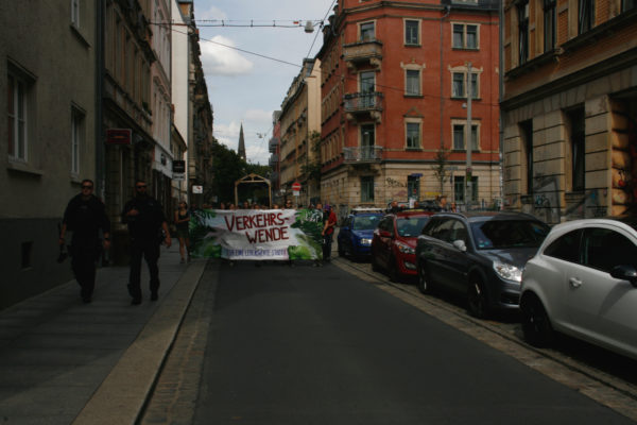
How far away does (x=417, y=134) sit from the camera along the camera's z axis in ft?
166

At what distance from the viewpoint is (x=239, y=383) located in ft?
19.9

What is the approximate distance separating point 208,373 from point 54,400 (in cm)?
163

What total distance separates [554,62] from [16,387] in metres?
16.7

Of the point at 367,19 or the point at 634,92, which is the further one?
the point at 367,19

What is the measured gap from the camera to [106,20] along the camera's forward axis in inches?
748

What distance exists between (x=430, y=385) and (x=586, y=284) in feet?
6.44

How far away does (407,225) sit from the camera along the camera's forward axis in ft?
53.5

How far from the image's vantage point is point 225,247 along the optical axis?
19.8 metres

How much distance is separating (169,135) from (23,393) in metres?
34.0

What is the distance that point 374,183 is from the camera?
4988cm

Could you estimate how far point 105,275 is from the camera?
1470 centimetres

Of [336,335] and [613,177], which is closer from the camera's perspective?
[336,335]

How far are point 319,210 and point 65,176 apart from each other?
8.66 m

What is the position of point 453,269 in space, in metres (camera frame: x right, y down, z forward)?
(2.24, 0.94, 11.21)

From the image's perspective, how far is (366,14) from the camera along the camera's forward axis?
5091 cm

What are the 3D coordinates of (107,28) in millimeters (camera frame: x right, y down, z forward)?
(-5935, -5188, 19062)

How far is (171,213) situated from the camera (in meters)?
41.0

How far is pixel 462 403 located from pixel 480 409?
0.20m

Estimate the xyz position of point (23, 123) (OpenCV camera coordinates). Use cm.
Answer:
(-494, -149, 1136)

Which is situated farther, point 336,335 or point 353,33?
point 353,33

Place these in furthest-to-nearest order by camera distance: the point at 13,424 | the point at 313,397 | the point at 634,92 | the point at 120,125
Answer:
the point at 120,125 > the point at 634,92 > the point at 313,397 > the point at 13,424

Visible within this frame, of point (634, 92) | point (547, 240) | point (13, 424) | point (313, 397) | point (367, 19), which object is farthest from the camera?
point (367, 19)
